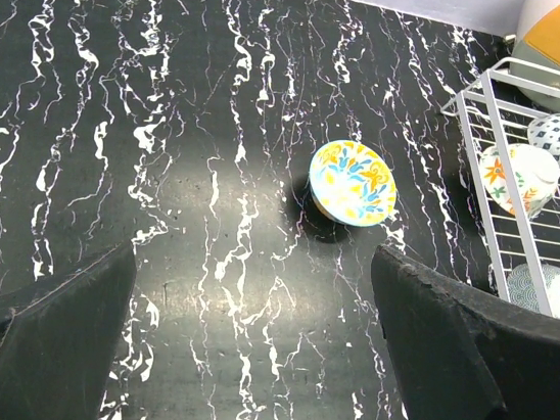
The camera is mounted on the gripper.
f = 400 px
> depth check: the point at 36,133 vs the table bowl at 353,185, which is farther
The table bowl at 353,185
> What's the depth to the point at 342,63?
66.5 cm
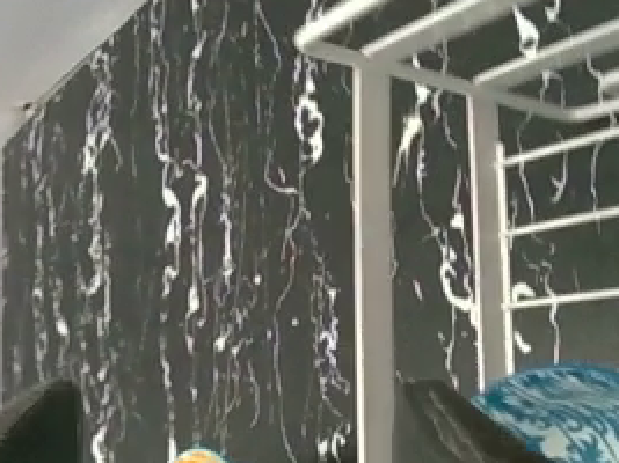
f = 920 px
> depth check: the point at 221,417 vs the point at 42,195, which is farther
The point at 42,195
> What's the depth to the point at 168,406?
62.9 cm
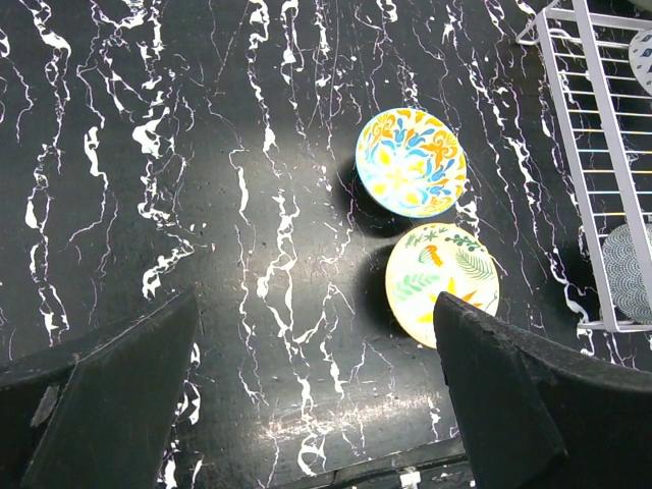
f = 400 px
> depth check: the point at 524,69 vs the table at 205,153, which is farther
The point at 524,69
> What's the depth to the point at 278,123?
44.2 cm
